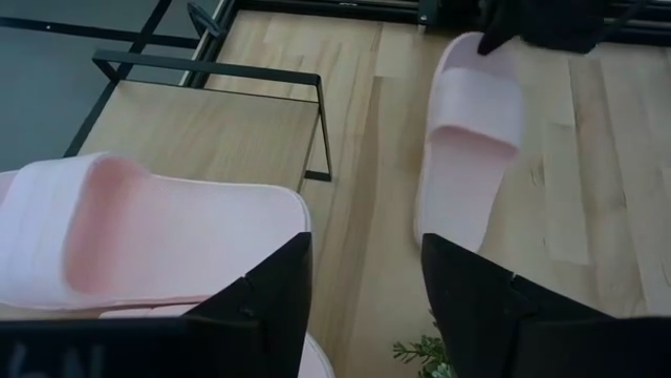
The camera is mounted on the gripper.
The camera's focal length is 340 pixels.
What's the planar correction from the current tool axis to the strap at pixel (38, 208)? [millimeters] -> It's 202 mm left and 27 mm down.
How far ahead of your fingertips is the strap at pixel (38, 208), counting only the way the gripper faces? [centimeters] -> Approx. 10.1 cm.
